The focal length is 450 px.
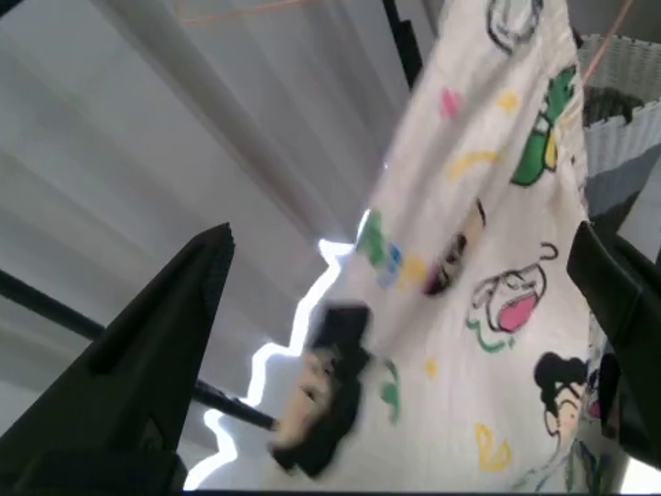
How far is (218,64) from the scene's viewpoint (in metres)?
0.987

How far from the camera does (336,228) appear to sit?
55.66 inches

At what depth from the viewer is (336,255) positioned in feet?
4.716

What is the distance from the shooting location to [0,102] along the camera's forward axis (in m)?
0.757

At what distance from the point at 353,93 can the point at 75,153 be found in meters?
0.736

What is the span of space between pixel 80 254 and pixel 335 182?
69.6 centimetres

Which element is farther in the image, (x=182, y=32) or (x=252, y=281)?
(x=252, y=281)

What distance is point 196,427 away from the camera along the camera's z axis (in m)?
1.244

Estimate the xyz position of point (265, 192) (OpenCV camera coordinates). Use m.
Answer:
(-0.169, -0.145, 1.190)

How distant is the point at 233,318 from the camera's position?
4.062ft

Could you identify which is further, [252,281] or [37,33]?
[252,281]

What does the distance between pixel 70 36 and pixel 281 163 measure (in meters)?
0.529

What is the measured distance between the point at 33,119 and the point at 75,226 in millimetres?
205

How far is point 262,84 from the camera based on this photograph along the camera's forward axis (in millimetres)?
1075

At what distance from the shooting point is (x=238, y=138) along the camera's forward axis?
108.8 cm

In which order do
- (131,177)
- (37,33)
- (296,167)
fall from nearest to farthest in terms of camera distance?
(37,33), (131,177), (296,167)

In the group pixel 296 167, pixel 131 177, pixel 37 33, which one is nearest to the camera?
pixel 37 33

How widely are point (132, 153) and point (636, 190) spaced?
45.94 inches

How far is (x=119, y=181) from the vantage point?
92.9cm

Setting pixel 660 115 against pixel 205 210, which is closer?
pixel 660 115

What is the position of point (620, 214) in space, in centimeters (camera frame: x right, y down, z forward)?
(74.1, -8.6, 108.5)

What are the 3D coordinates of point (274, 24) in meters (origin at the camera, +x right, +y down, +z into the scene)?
(-0.127, -0.514, 1.039)

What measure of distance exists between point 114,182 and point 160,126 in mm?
147
